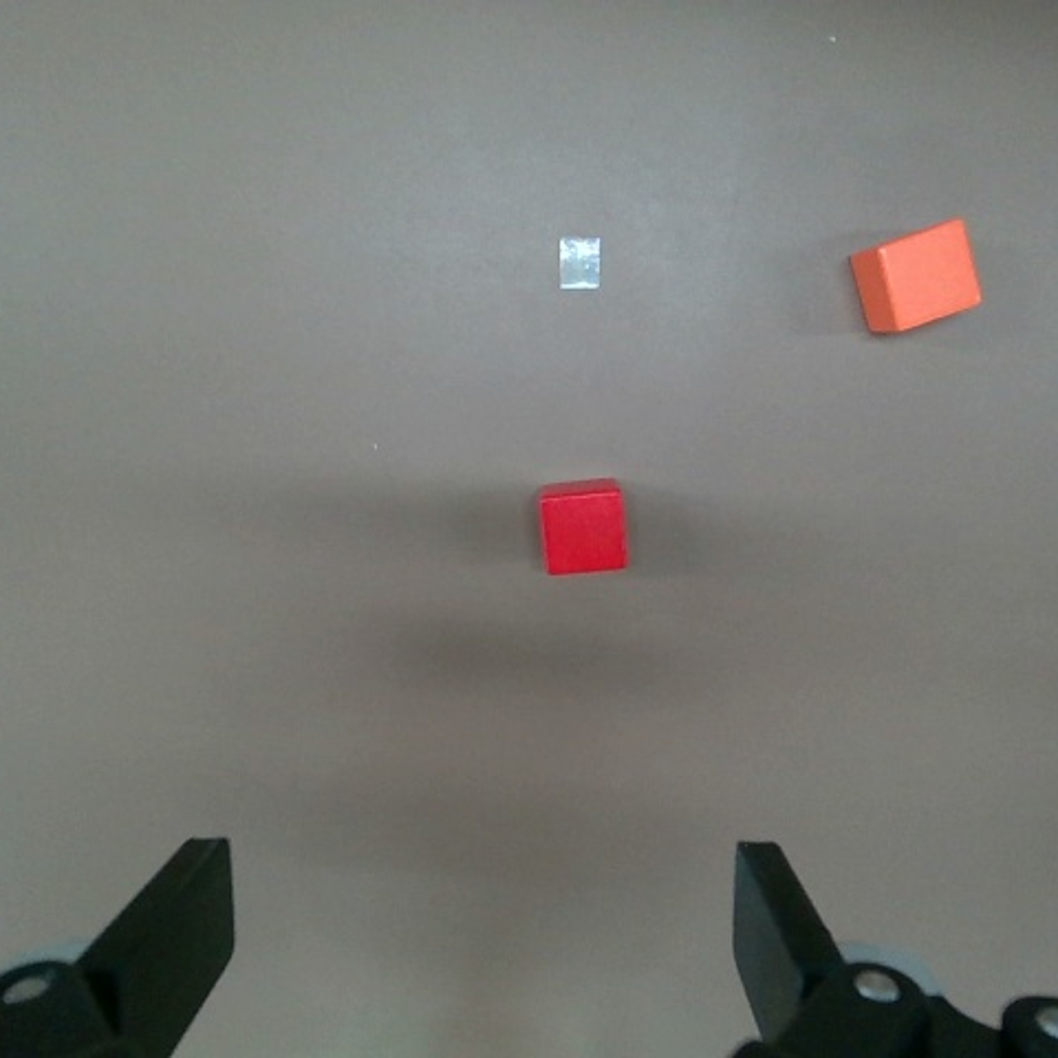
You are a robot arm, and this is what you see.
If the robot grabbed the orange cube near (918, 278) when it meant to grab the red block near (580, 525), did it err to the left or right? right
If a sheet slid horizontally across the camera's lens and covered the red block near (580, 525) before the orange cube near (918, 278), which side did it come in from, left or right? left
